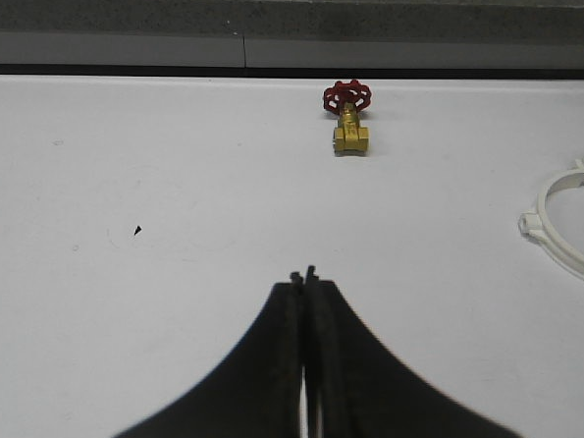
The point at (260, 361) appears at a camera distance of 8.4 centimetres.
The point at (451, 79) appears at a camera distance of 57.2 centimetres.
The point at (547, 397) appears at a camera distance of 33.5 centimetres.
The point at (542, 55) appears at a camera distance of 55.1 centimetres.
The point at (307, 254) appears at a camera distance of 41.0 centimetres.
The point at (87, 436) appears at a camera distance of 31.9 centimetres.
